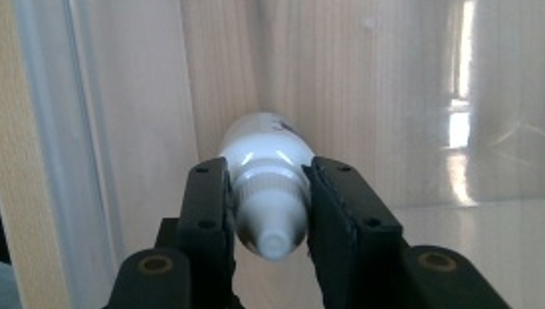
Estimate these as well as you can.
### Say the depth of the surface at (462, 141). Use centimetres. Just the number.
17.1

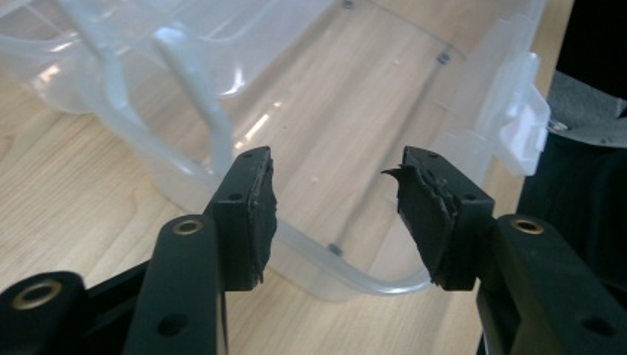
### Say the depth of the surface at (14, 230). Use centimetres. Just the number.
20.2

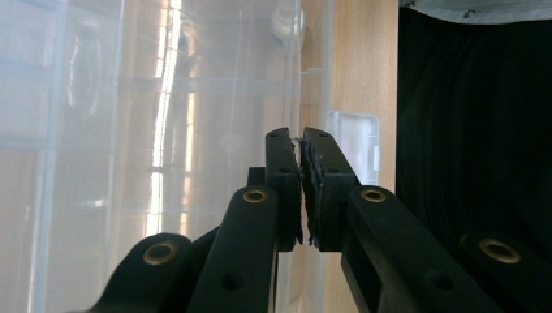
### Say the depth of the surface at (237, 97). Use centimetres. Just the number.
25.5

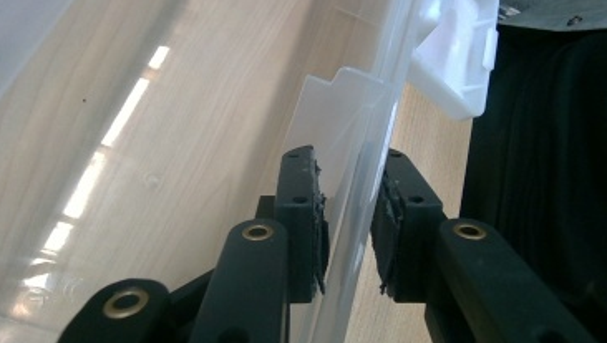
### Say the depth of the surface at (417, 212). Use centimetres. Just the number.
8.0

